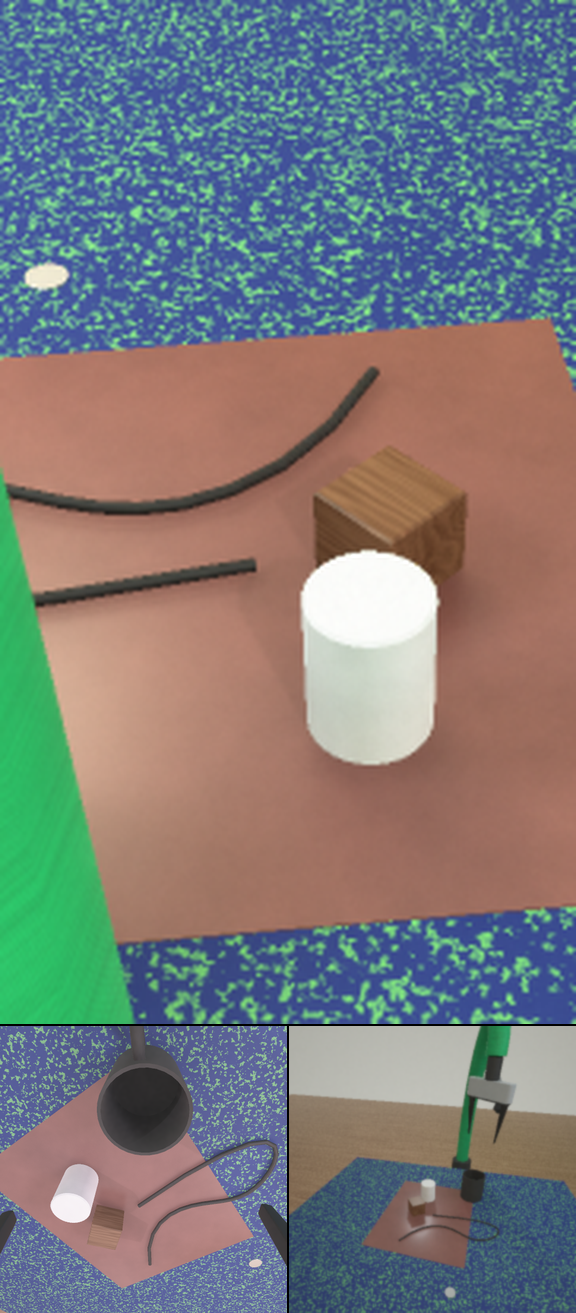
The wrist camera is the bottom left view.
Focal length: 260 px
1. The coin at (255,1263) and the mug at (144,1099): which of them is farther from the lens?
coin
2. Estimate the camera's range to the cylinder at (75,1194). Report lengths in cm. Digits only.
29.4
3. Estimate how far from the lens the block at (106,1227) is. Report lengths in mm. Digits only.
354
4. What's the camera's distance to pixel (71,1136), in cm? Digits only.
32.3
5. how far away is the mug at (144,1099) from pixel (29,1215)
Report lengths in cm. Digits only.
26.1
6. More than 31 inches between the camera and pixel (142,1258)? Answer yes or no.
No.
